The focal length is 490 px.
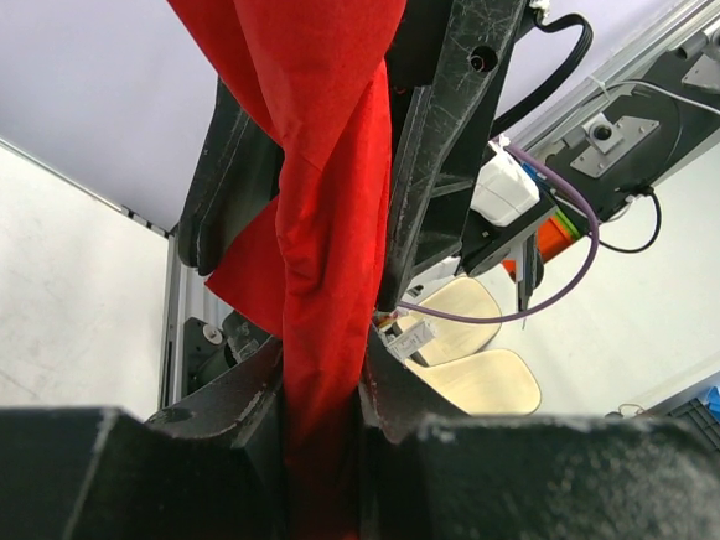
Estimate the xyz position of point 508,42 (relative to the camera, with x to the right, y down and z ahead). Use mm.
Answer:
(43, -66, 142)

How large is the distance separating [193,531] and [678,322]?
91.14 inches

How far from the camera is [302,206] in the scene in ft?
0.300

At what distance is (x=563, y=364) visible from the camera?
83.73 inches

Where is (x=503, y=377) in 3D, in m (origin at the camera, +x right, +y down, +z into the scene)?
(0.606, 0.451, 2.069)

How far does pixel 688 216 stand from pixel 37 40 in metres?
2.255

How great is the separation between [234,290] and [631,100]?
800mm

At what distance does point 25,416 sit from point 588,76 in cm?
83.0

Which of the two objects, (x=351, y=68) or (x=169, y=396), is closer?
(x=351, y=68)

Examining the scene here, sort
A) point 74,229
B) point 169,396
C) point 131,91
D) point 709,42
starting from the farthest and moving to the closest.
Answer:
point 709,42
point 131,91
point 74,229
point 169,396

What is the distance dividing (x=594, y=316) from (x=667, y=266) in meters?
0.346

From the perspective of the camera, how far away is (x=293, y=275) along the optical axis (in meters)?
0.095

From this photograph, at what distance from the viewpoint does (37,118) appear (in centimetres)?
60.3

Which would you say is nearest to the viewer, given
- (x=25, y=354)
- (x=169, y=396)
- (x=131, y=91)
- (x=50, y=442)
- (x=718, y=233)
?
(x=50, y=442)

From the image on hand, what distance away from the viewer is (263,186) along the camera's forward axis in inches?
5.77

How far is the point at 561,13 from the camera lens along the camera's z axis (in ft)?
2.133

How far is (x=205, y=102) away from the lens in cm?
64.2

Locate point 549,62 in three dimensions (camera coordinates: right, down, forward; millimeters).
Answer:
(272, -298, 696)

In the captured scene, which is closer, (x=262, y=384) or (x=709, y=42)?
(x=262, y=384)

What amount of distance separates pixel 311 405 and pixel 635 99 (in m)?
0.813

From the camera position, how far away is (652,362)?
197.4 cm

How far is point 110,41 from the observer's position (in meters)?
0.567

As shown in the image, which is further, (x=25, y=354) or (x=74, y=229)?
(x=74, y=229)
